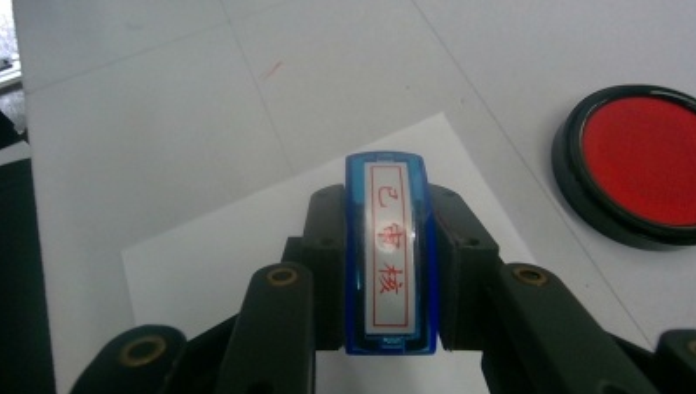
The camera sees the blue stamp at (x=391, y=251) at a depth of 3.4 inches.
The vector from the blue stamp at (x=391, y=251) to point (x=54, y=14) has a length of 9.2 inches.
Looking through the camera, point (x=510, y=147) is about 6.4 inches away.
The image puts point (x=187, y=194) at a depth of 6.3 inches.
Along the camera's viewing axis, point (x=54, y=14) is 8.0 inches out.
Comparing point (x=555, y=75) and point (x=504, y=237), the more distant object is point (x=555, y=75).
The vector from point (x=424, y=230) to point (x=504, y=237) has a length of 2.9 inches.
